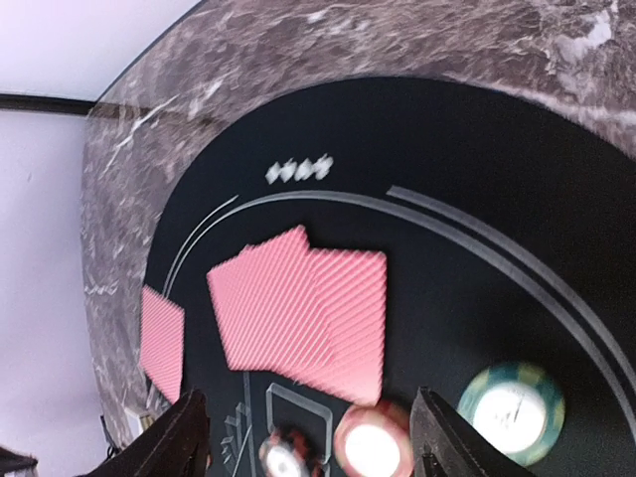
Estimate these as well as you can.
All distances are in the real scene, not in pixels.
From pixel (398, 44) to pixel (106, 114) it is 0.469 m.
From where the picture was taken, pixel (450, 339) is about 0.112 m away.
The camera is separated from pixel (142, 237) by 0.310 m.
